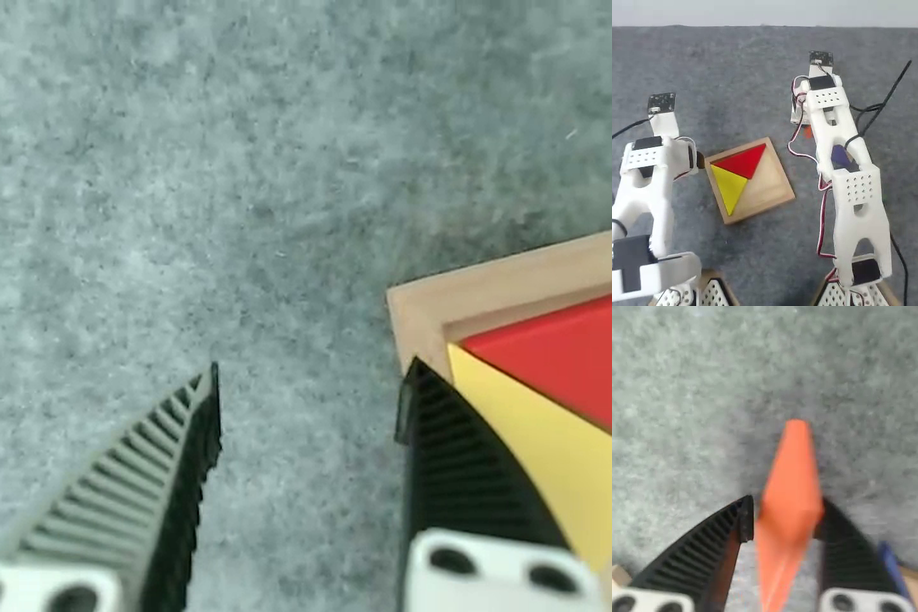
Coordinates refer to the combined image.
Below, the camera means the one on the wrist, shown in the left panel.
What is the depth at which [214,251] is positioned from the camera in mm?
133

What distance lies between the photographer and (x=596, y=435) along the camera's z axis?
0.458 ft

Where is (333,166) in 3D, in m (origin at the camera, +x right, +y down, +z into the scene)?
(0.006, -0.032, 0.131)

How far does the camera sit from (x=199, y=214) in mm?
131

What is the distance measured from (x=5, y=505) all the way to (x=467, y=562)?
4.72 inches

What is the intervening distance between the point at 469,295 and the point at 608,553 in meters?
0.07

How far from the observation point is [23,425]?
0.14 meters

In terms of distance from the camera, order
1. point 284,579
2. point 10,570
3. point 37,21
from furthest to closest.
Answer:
1. point 284,579
2. point 37,21
3. point 10,570

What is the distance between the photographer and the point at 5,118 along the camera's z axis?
0.12m

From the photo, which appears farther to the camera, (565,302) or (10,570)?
(565,302)

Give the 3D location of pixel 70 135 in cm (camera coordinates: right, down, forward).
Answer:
(-5.1, -3.7, 12.4)

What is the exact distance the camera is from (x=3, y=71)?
12.1cm

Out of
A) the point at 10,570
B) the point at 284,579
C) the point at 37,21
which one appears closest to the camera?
the point at 10,570

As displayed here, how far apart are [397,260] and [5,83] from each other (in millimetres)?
95

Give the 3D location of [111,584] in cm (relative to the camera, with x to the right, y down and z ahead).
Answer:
(-2.4, 3.5, 7.1)

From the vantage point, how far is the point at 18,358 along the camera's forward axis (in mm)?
136

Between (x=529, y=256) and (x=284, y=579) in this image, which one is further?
(x=284, y=579)

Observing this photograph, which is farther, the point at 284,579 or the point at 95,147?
the point at 284,579

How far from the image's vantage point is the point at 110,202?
128mm

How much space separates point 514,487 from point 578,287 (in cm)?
6.2

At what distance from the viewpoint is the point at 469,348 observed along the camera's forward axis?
0.437 feet

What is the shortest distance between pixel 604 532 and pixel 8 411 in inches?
5.89
